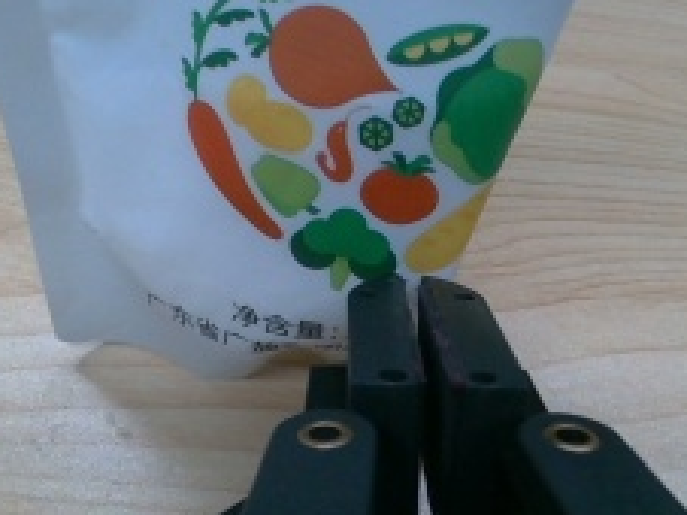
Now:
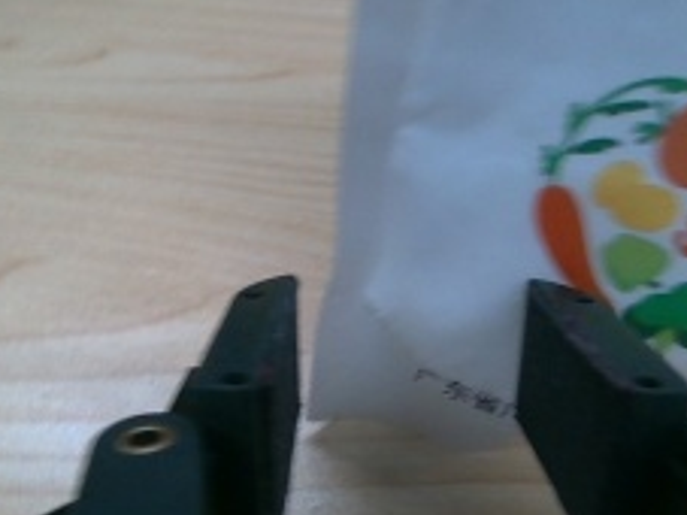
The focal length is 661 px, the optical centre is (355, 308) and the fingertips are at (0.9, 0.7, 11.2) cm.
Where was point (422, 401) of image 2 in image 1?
[159, 326]
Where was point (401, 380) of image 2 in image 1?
[136, 304]
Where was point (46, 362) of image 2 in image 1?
out of view
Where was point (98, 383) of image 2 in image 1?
out of view
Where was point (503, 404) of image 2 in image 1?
[221, 331]
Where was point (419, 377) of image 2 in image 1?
[150, 301]
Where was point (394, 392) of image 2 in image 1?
[134, 316]
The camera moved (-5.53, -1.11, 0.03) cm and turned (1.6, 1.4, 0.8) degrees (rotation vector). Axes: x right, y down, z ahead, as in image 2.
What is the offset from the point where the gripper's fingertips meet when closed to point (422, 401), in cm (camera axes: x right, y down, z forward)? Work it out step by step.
Same point in image 1: (159, 326)
Lens distortion: small
Without the rotation = (159, 326) rotated by (-1.6, -1.4, -0.8) degrees = (141, 348)
Parallax in x = 141 - 422 = -281 px
Pixels from centre = 141 - 355 = -214 px
Depth = (focal length * move right - pixels from centre * move ahead) / parallax = (661 * (-5.53) - (-214) * 0.03) / (-281) = (-3655.33 - (-6.42)) / (-281) = -3648.91 / (-281) = 13.0 cm
Right of the camera = (x - centre x) * depth / focal length = (422 - 355) * 13.0 / 661 = 1.3 cm
Down from the camera = (y - centre y) * depth / focal length = (401 - 308) * 13.0 / 661 = 1.8 cm
Offset = (right, down, depth) - fingertips = (1.3, 1.8, 13.0) - (0.9, 0.7, 11.2) = (0.4, 1.1, 1.8) cm
Between the fingers? maybe
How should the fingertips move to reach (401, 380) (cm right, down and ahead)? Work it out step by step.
Same point in image 1: (136, 304)
Lens distortion: small
Without the rotation = (136, 304) rotated by (-1.6, -1.4, -0.8) degrees = (118, 326)
Parallax in x = 118 - 401 = -283 px
Pixels from centre = 118 - 355 = -237 px
Depth = (focal length * move right - pixels from centre * move ahead) / parallax = (661 * (-5.53) - (-237) * 0.03) / (-283) = (-3655.33 - (-7.11)) / (-283) = -3648.22 / (-283) = 12.9 cm
Right of the camera = (x - centre x) * depth / focal length = (401 - 355) * 12.9 / 661 = 0.9 cm
Down from the camera = (y - centre y) * depth / focal length = (380 - 308) * 12.9 / 661 = 1.4 cm
Offset = (right, down, depth) - fingertips = (0.9, 1.4, 12.9) - (0.9, 0.7, 11.2) = (0.0, 0.7, 1.7) cm
Between the fingers? maybe
